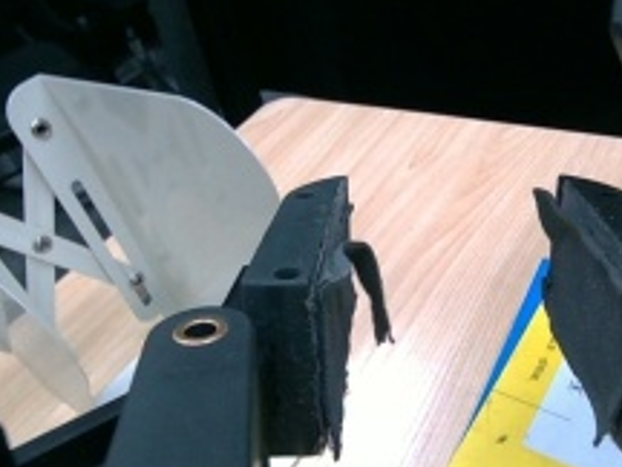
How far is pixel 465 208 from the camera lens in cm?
43.3

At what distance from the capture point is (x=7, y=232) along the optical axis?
33.3 centimetres

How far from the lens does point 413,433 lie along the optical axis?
31.0 centimetres

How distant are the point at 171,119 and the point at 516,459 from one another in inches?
7.63

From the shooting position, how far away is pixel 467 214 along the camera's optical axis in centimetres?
42.9

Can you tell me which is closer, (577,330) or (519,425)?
(577,330)

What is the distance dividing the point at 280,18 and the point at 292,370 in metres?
1.479

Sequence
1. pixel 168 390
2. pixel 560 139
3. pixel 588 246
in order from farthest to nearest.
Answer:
pixel 560 139 → pixel 588 246 → pixel 168 390

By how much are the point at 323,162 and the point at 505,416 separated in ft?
1.068

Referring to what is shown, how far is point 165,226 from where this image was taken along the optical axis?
1.141 ft

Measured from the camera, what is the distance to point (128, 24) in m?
2.105

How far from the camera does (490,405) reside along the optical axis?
0.773 ft

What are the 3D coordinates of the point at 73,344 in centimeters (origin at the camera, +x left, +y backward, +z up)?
(15.0, -42.9, -7.2)

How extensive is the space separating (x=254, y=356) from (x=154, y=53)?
2.259 m

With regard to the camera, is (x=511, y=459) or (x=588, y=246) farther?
(x=511, y=459)

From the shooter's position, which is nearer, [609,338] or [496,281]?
[609,338]

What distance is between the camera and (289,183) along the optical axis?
0.513 m

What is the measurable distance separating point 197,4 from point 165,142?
124.3 centimetres

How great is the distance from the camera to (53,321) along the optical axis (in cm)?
36.8

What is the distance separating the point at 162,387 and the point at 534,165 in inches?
17.00

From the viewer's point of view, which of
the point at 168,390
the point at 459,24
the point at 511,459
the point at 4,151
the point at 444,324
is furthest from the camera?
the point at 4,151

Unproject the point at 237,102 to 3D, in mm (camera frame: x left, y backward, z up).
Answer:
(173, -1598, 323)

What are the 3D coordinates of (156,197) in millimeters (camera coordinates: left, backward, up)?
(75, -330, 18)
